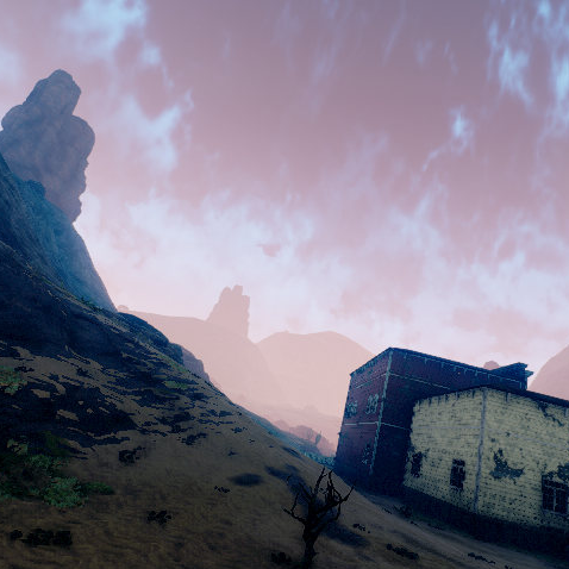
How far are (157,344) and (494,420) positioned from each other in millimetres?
26702

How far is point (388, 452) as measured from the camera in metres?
27.8

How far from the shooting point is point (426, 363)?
30.5 m

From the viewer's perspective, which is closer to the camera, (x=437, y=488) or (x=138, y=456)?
(x=138, y=456)

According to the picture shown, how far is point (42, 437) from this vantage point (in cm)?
1128

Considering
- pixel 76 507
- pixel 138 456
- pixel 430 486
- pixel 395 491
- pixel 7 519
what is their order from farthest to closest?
pixel 395 491, pixel 430 486, pixel 138 456, pixel 76 507, pixel 7 519

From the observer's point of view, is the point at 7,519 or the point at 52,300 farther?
the point at 52,300

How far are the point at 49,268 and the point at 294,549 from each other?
33111mm

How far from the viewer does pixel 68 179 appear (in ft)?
282

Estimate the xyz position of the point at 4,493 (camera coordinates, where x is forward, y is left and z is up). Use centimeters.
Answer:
(794, 563, -429)

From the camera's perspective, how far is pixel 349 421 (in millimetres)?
39664

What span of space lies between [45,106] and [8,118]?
22.6 feet

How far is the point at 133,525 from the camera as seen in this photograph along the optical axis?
25.5 ft

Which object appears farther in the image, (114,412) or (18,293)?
(18,293)

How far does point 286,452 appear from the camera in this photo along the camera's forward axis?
17371mm

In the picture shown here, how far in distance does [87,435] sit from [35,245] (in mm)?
27977

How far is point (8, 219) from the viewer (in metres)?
32.2

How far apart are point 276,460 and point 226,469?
3.14 m

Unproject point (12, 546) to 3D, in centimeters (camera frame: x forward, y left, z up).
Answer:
(573, 400, -393)

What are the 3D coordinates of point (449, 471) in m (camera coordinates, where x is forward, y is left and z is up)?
(19.76, -9.27, -10.57)

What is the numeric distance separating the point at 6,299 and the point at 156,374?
23.8ft

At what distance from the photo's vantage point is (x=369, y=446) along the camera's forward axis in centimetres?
3001

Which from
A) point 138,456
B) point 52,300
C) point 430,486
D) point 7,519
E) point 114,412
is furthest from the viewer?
point 430,486
